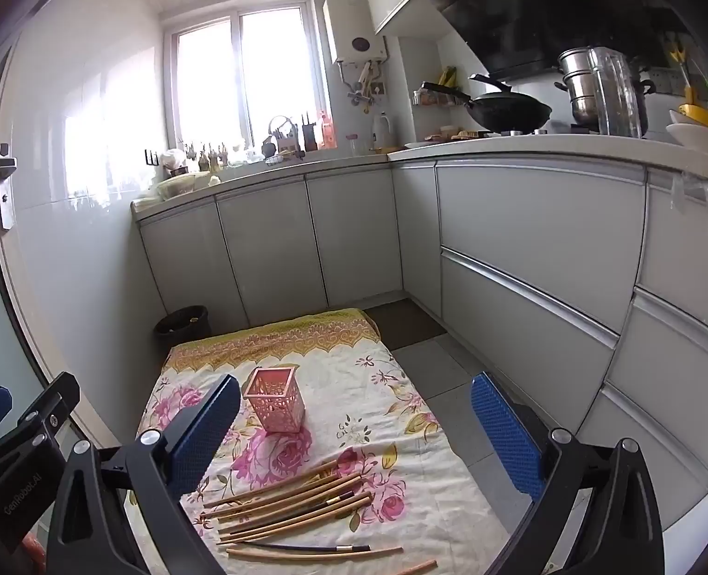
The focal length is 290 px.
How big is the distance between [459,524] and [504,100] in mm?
1092

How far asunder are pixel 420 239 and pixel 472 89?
38.13 inches

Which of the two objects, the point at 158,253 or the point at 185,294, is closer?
the point at 158,253

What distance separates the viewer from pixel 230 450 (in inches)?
16.90

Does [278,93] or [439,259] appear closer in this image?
[439,259]

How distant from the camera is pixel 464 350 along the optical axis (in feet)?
3.586

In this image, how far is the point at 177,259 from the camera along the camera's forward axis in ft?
3.705

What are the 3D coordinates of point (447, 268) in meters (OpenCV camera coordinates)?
(0.352, -0.071, 1.034)

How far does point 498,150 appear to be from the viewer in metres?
0.588

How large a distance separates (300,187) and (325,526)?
1202mm

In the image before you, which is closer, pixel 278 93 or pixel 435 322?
pixel 435 322

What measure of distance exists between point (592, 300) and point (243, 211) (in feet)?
4.150

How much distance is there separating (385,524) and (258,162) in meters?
1.811

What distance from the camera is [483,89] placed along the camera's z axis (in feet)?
3.719

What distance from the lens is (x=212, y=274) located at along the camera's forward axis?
1.202 metres

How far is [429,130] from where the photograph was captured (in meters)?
1.464

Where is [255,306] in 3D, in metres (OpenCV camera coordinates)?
(-0.476, 0.089, 1.317)

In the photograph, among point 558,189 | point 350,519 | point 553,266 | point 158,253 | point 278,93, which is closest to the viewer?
point 350,519

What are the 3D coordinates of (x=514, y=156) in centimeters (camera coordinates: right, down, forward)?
(38.9, -32.4, 56.6)

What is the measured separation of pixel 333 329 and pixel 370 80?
163.7cm

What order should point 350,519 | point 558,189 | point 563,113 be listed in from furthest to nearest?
point 563,113 > point 558,189 > point 350,519

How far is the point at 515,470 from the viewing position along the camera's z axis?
0.066 meters

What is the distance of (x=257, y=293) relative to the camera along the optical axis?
4.261 ft
